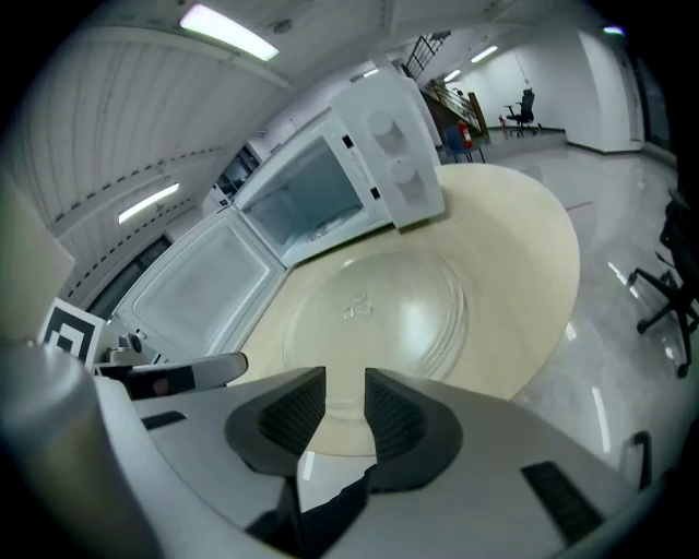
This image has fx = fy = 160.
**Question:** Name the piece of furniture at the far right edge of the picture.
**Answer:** It is a black office chair on wheels.

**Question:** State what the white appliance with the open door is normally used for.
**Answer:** Heating food.

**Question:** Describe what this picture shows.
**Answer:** A wide-angle view past a gripper's jaws shows a round, pale table holding an open white microwave and a clear glass turntable plate, in a large room with office chairs and a shiny floor.

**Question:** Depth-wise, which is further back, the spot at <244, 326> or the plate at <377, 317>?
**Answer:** Out of the spot at <244, 326> and the plate at <377, 317>, the one further from the camera is the spot at <244, 326>.

